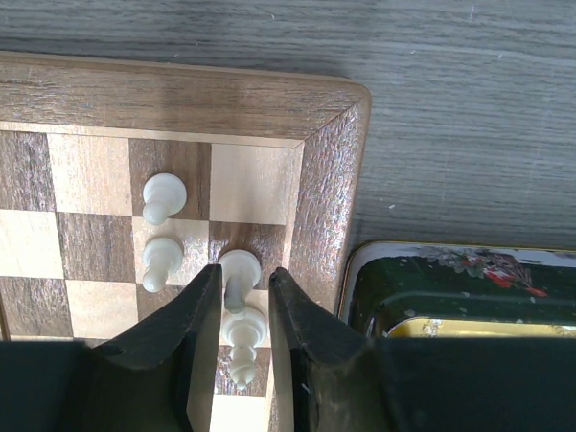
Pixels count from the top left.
how far is the wooden chessboard @ (11,145) from the cream-white pawn @ (161,252) in real life
(in inches) Digits only.

2.6

Could you tell me the width of the cream-white pawn @ (161,252) (inches)? Digits only.

0.5

How long is the cream-white pawn @ (161,252) please (inches)? Digits only.

0.8

Guess how far the wooden chessboard @ (11,145) is from the lens. (in inches) Digits only.

5.8

